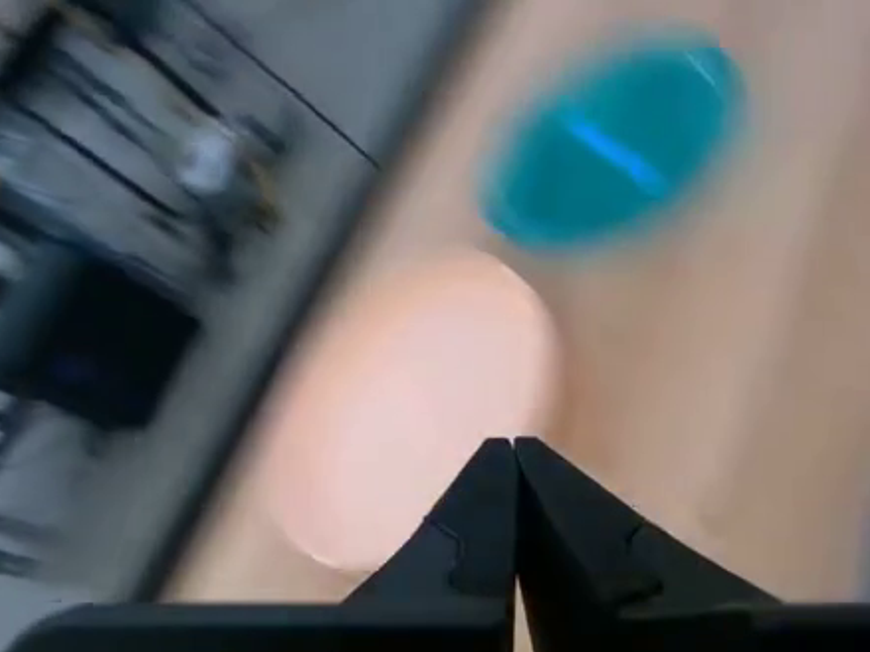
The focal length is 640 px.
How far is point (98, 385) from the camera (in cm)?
221.7
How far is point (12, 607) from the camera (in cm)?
232.7
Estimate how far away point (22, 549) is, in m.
2.499
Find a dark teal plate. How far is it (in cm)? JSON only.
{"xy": [615, 145], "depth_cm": 37.9}
